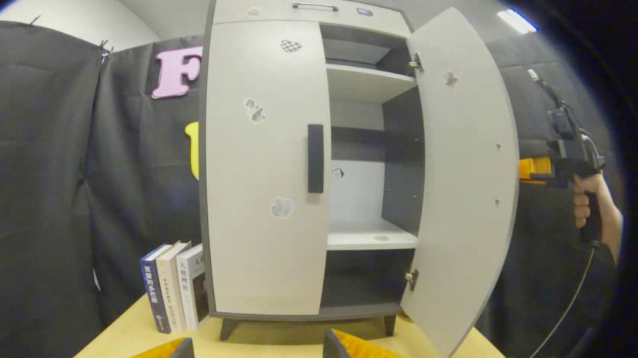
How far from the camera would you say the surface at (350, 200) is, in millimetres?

856

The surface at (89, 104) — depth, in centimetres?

77.1

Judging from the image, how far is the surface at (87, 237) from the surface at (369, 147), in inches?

50.3

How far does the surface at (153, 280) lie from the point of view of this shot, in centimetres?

49.2

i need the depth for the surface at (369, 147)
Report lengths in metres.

0.856

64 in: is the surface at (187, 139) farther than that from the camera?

No.

